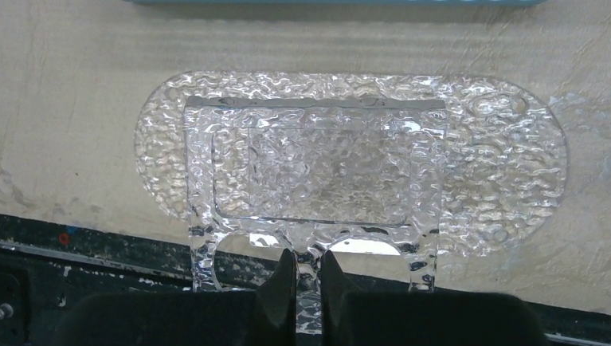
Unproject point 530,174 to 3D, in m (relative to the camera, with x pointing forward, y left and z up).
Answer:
(0.213, -0.142, -0.001)

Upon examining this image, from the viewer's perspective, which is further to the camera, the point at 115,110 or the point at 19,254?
the point at 19,254

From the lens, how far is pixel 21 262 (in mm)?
309

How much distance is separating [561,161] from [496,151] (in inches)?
1.52

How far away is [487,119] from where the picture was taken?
211mm

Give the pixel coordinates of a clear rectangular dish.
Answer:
(315, 166)

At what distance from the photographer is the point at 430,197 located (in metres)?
0.129

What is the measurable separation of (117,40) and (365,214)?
0.226 m

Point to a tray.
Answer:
(522, 158)

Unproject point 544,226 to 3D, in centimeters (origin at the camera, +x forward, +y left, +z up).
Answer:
(21.8, -15.5, -3.5)

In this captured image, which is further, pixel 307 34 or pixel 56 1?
pixel 56 1

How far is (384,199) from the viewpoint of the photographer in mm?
132

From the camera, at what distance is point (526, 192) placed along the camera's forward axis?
215mm

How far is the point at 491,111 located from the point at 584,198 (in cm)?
8.1

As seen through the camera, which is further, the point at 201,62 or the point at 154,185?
the point at 154,185

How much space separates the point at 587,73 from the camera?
0.195 metres

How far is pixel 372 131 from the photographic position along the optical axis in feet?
0.420

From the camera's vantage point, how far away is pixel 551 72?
19.9cm

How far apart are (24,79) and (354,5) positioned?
25.9 cm
